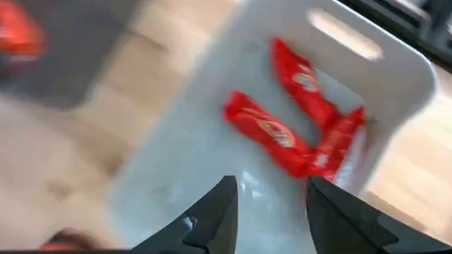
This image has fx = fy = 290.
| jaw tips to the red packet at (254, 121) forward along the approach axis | 0.129 m |
